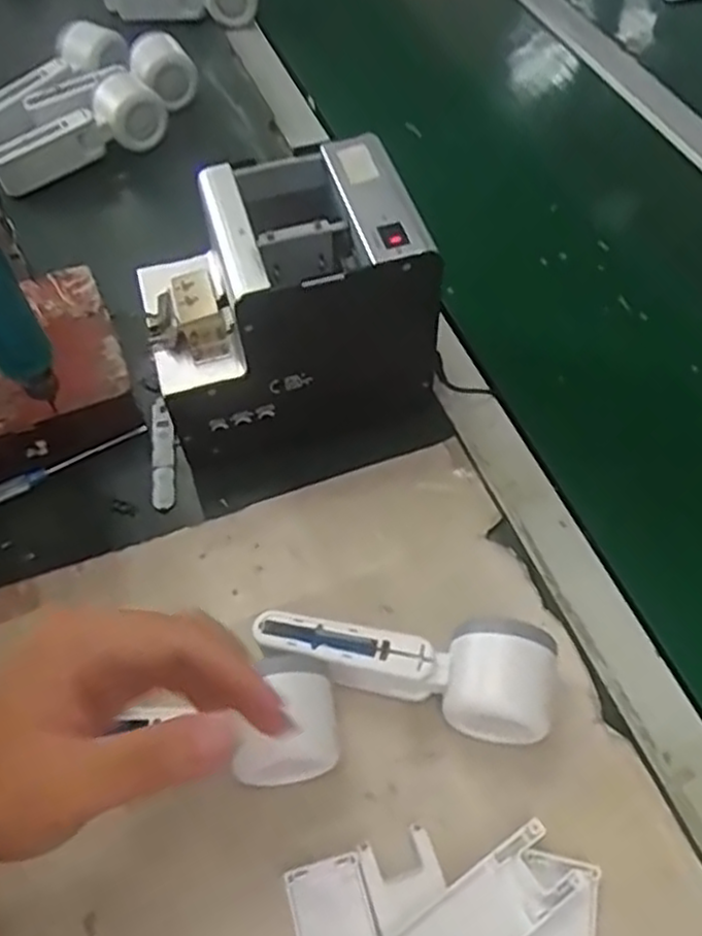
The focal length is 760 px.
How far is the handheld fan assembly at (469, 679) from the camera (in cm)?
43.1
